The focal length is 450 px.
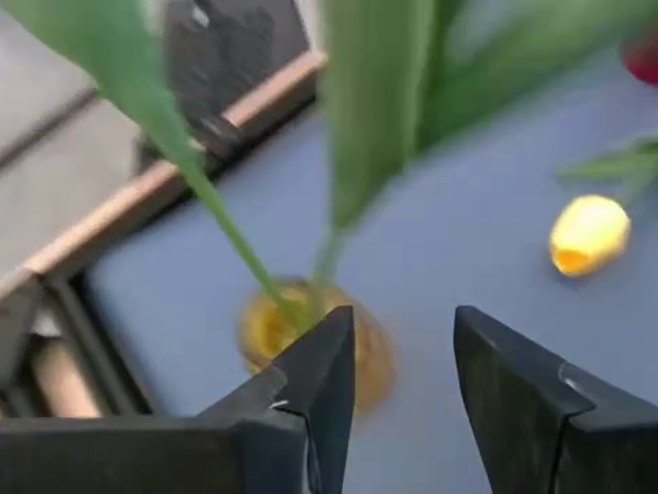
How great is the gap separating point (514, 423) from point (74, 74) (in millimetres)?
2001

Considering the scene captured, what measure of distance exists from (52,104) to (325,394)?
77.02 inches

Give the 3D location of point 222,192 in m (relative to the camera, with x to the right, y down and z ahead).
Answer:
(-0.077, -0.040, 0.333)

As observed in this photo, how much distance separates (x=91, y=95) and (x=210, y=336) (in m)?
1.661

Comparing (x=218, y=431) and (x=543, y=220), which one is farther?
(x=543, y=220)

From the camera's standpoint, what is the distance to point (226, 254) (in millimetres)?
314

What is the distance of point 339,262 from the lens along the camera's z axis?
0.295 metres

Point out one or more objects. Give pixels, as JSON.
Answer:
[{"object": "vase", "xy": [372, 360]}, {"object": "stems", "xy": [243, 247]}]

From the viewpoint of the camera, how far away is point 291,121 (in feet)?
1.101

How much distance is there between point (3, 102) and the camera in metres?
1.732

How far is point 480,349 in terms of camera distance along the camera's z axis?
8.4 cm

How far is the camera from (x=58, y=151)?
158.6 cm

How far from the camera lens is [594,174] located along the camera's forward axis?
0.278 m

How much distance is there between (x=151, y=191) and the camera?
329 millimetres

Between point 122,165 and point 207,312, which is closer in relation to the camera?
point 207,312

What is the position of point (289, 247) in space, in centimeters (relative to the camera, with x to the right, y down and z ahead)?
(-2.6, 0.1, 30.7)

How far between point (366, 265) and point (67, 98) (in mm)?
1760

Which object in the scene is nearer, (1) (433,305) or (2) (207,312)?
(1) (433,305)
